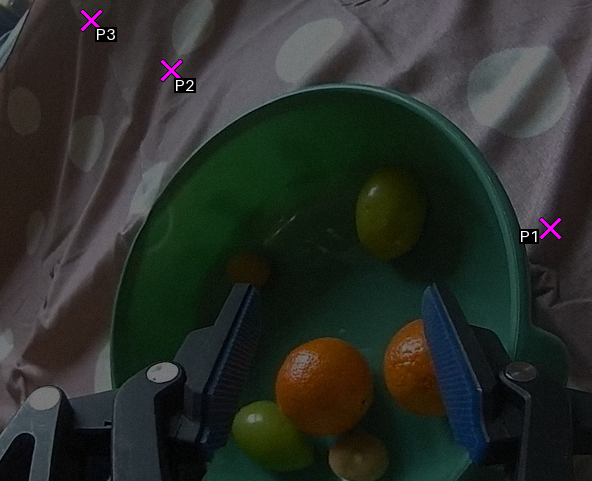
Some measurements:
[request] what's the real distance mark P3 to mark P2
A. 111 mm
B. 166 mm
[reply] B
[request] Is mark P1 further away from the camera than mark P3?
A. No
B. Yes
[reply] A
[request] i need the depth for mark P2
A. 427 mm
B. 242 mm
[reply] A
